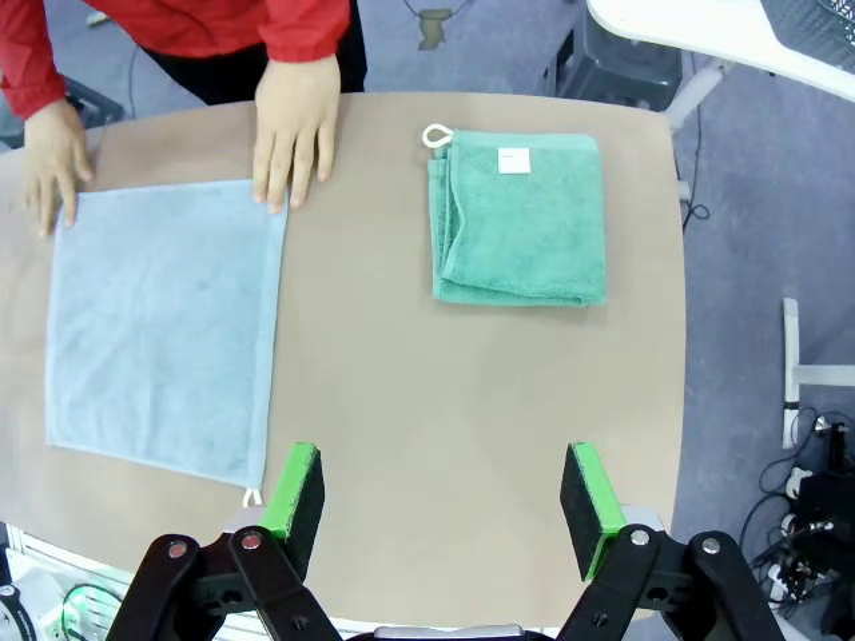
distance from camera to the green towel?
[A] 46.7 centimeters
[B] 80.6 centimeters
-> A
The white tag is how far from the camera?
[A] 102.5 centimeters
[B] 219.5 centimeters
[C] 47.8 centimeters
-> C
width of the green towel?
[A] 17.7 centimeters
[B] 32.8 centimeters
-> A
